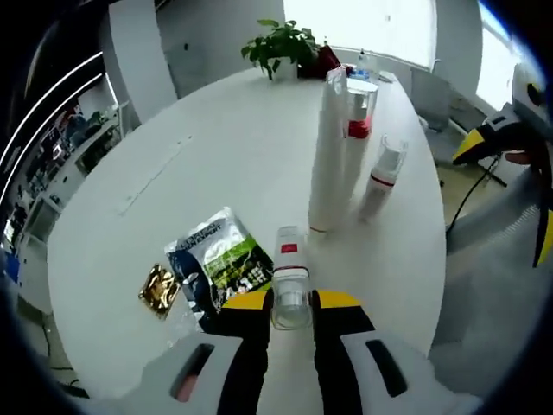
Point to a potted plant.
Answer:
[281, 47]

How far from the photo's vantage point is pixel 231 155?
1.158 ft

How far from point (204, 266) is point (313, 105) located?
508 millimetres

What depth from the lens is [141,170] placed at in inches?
14.94

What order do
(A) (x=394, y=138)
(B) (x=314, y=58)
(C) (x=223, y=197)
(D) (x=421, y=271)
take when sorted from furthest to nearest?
(B) (x=314, y=58)
(A) (x=394, y=138)
(C) (x=223, y=197)
(D) (x=421, y=271)

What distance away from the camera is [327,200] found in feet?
0.490

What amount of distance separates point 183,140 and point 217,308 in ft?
1.454

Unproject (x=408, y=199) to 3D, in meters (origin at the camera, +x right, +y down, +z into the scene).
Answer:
(0.207, -0.014, 0.246)

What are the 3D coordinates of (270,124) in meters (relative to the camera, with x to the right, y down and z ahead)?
(-0.026, -0.204, 0.420)

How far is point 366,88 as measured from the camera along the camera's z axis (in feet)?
0.416

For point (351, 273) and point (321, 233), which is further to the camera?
point (321, 233)

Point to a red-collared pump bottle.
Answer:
(359,130)

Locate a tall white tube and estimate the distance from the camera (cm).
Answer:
(327, 156), 11.1 cm

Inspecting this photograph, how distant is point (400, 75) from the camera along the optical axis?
1319mm

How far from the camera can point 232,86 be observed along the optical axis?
76.4 cm

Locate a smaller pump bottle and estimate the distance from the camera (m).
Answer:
(380,177), 0.160 m

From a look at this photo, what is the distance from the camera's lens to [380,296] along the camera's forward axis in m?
0.169

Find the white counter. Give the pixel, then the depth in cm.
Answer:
(216,156), 35.8 cm

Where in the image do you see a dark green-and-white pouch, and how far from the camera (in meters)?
[216,264], 0.209 meters

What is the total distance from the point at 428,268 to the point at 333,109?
233mm

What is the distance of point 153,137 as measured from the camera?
0.504m

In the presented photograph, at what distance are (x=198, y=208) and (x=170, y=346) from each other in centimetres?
21.1

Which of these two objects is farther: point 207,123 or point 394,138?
point 207,123
